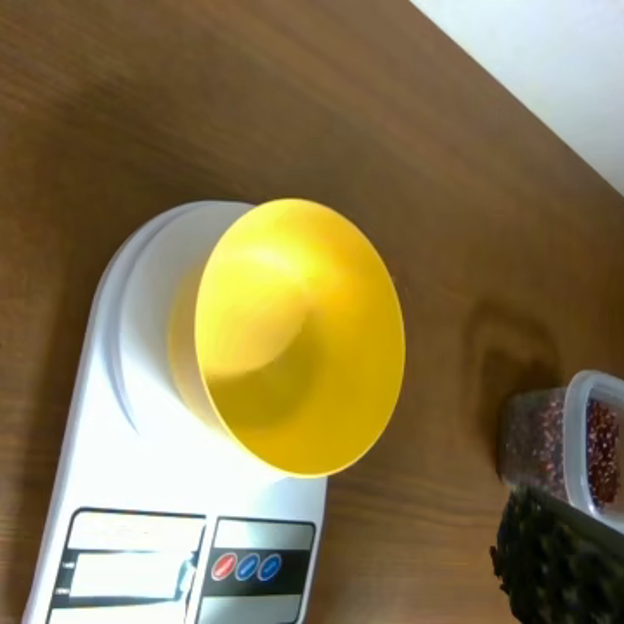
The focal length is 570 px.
My fingers vs the scale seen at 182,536: how far apart, left to right?
Answer: 1 inch to the left.
which way to nudge the arm for the yellow scoop seen at 286,326, left or right
Answer: Right.
How far does the arm still need to advance before the fingertips are even with the yellow scoop seen at 286,326?
Answer: ~7 inches.
